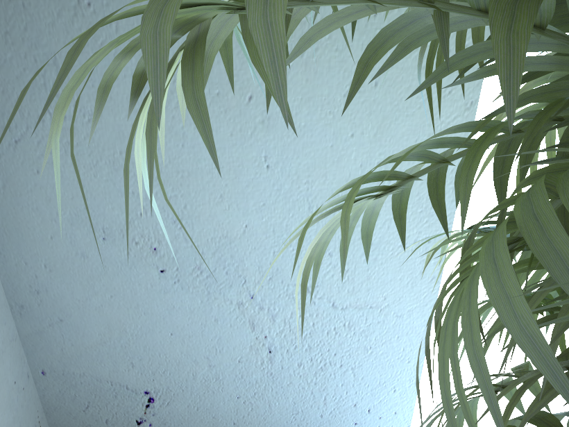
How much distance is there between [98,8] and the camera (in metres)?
1.18

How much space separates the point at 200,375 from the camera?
178 centimetres

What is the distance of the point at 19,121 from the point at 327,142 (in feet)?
2.15

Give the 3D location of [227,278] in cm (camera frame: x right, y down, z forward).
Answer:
(-14, 17, 157)

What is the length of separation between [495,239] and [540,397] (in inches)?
6.5

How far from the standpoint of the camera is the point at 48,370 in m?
1.76

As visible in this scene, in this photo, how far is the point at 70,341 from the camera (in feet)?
5.58

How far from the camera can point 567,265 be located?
199mm

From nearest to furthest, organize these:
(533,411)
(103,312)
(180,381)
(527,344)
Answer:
1. (527,344)
2. (533,411)
3. (103,312)
4. (180,381)

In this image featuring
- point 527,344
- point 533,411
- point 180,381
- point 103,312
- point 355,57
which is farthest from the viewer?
point 180,381

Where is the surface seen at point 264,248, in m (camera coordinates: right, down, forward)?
(-0.05, 0.09, 1.52)

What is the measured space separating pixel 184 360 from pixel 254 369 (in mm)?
198

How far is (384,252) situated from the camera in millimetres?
1522

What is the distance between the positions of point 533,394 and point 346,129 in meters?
0.91

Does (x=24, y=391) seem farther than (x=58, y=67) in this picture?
Yes

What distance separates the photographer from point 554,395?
12.8 inches

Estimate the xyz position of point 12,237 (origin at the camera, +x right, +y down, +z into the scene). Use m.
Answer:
(-0.65, 0.06, 1.50)

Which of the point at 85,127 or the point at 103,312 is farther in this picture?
the point at 103,312

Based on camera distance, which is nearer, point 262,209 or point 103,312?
point 262,209

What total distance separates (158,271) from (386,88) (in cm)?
72

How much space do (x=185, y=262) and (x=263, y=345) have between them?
0.35 meters

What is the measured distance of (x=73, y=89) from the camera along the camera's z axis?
0.22 meters

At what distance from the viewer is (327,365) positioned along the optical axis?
176cm
